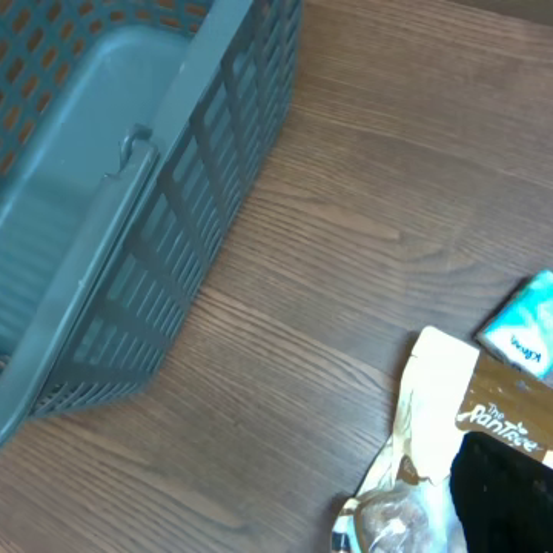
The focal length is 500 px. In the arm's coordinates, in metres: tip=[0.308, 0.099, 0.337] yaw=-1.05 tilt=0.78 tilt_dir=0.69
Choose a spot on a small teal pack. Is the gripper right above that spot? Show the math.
Small teal pack: pixel (549, 315)
Going straight down, the gripper lands at: (275, 441)
Error right in the image ≈ 0.212 m
Error up in the image ≈ 0.092 m
Image right, in the arm's axes = (cos(yaw), sin(yaw)) = (cos(-1.05), sin(-1.05)) = (0.498, -0.867)
Image up, in the arm's axes = (-sin(yaw), cos(yaw)) = (0.867, 0.498)
Move = error right × image right + error up × image up = 0.212 × (0.498, -0.867) + 0.092 × (0.867, 0.498) = (0.185, -0.138) m
New position = tip + move = (0.308, 0.099) + (0.185, -0.138) = (0.493, -0.039) m
Length of the move = √(0.185² + (-0.138)²) = 0.231 m
Lined up (within 0.02 m)? 0.231 ≥ 0.02, so no
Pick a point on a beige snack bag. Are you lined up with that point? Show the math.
Beige snack bag: pixel (466, 394)
Going straight down, the gripper lands at: (275, 441)
Error right in the image ≈ 0.140 m
Error up in the image ≈ 0.033 m
Image right, in the arm's axes = (cos(yaw), sin(yaw)) = (cos(-1.05), sin(-1.05)) = (0.498, -0.867)
Image up, in the arm's axes = (-sin(yaw), cos(yaw)) = (0.867, 0.498)
Move = error right × image right + error up × image up = 0.140 × (0.498, -0.867) + 0.033 × (0.867, 0.498) = (0.098, -0.105) m
New position = tip + move = (0.308, 0.099) + (0.098, -0.105) = (0.406, -0.006) m
Length of the move = √(0.098² + (-0.105)²) = 0.144 m
Lined up (within 0.02 m)? 0.144 ≥ 0.02, so no
